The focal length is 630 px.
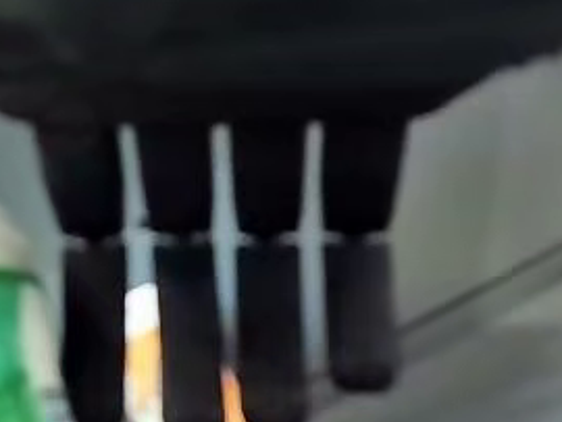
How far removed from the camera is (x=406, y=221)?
29.4 cm

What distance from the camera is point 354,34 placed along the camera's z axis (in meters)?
0.062

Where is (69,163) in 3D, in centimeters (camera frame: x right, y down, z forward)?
(-3.4, -0.8, 10.1)

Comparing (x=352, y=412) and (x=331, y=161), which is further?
(x=352, y=412)

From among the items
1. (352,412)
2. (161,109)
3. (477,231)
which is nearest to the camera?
(161,109)

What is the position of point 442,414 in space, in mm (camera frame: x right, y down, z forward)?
(34, 43, 130)

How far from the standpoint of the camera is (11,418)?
0.105 meters

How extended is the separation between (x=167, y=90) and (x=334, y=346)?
5.5 centimetres

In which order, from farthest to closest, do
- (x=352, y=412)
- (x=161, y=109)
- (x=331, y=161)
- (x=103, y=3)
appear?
(x=352, y=412), (x=331, y=161), (x=161, y=109), (x=103, y=3)

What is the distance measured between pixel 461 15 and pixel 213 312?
68mm

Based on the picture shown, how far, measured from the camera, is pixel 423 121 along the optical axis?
0.991 feet

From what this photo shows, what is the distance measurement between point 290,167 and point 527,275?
20.9 cm

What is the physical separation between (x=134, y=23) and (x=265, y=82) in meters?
0.017

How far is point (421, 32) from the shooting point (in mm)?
63

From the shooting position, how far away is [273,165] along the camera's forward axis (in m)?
0.102

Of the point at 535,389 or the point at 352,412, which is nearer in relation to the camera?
the point at 535,389

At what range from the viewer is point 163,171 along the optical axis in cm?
10.6

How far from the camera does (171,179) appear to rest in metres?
0.107

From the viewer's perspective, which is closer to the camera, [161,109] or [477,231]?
[161,109]

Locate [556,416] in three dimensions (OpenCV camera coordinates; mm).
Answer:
(37, 28, 86)

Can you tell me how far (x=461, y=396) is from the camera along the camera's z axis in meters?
0.142

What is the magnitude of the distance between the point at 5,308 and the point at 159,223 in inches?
1.26
